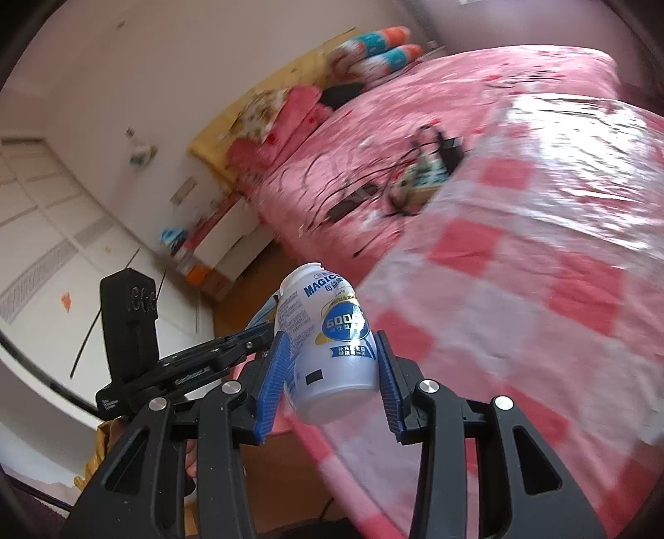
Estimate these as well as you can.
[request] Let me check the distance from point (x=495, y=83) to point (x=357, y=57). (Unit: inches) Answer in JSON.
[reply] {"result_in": 52.0}
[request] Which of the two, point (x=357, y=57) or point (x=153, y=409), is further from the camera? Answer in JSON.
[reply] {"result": "point (x=357, y=57)"}
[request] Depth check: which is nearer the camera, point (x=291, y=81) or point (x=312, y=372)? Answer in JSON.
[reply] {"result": "point (x=312, y=372)"}
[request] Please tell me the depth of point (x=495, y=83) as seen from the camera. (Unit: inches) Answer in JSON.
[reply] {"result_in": 20.6}
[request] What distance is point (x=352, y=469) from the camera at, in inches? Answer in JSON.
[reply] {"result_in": 5.4}
